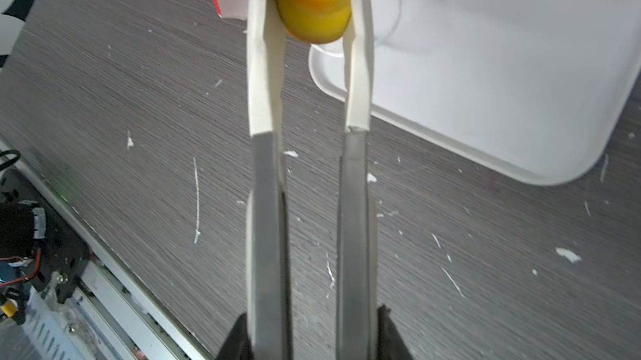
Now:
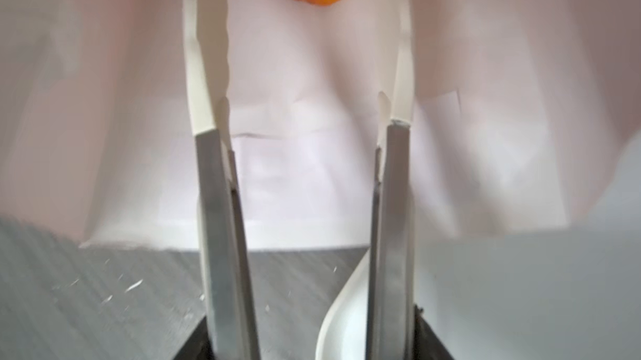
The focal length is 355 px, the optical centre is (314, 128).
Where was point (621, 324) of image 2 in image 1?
[454, 0]
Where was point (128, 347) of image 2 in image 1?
[221, 110]
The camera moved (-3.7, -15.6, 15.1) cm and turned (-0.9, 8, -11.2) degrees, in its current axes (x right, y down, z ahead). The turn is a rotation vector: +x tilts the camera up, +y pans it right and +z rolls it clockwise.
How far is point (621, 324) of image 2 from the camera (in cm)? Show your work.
In image 1: (454, 0)
Lens distortion: small, but non-square pixels can throw off triangulation
Depth by eye ~ 14.5 cm
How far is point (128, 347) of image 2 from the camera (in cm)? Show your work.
In image 1: (221, 110)
Lens distortion: small, but non-square pixels can throw off triangulation
Depth by eye ~ 19.1 cm
